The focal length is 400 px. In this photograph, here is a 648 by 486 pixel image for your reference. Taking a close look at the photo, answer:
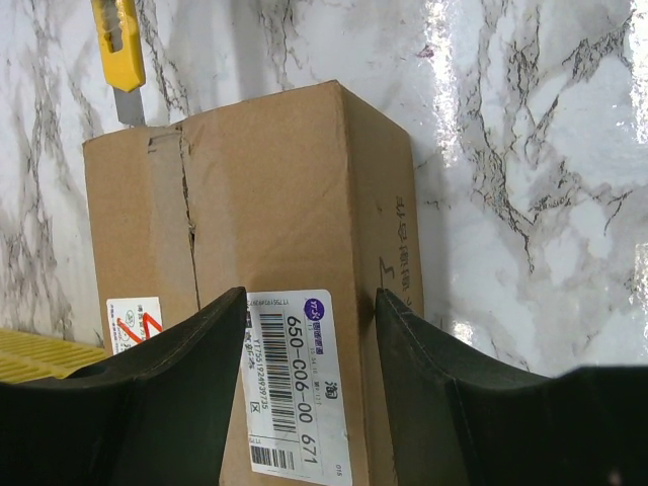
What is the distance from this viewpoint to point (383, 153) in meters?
0.171

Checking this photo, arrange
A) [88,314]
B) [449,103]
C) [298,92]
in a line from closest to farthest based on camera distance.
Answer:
1. [298,92]
2. [449,103]
3. [88,314]

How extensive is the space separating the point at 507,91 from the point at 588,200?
0.215ft

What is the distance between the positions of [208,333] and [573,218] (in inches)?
6.88

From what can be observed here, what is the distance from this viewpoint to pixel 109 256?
0.194 metres

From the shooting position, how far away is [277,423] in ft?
0.509

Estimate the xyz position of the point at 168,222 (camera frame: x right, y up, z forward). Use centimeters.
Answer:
(-7.0, 1.1, 17.4)

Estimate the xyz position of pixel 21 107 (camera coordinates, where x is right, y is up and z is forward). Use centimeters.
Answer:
(-30.4, 13.9, 39.1)

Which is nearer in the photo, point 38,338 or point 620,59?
point 620,59

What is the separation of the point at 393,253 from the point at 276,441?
0.299ft

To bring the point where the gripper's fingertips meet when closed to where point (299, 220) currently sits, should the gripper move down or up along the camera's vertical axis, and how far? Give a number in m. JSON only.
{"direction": "up", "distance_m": 0.029}

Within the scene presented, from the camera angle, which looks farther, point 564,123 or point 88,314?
point 88,314

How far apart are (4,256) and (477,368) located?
0.522 metres

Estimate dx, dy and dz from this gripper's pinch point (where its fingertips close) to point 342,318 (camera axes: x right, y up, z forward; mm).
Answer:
(12, -6, -10)

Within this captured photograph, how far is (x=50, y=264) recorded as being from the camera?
1.282 ft

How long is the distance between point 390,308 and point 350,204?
3.9cm

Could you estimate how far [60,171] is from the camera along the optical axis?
370 millimetres

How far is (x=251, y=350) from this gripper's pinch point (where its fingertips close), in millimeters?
34

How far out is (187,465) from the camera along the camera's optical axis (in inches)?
3.39

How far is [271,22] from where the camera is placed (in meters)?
0.252

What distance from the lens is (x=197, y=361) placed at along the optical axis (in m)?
0.093

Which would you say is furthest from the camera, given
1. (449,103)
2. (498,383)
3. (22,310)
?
(22,310)

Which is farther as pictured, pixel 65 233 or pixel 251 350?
pixel 65 233

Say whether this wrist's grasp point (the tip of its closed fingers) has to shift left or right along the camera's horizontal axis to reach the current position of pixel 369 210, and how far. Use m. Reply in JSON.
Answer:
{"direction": "right", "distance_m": 0.022}

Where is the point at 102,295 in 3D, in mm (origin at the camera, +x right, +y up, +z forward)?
(-114, -24, 199)

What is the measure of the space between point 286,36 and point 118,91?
0.364 feet

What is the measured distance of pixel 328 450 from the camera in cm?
14.6
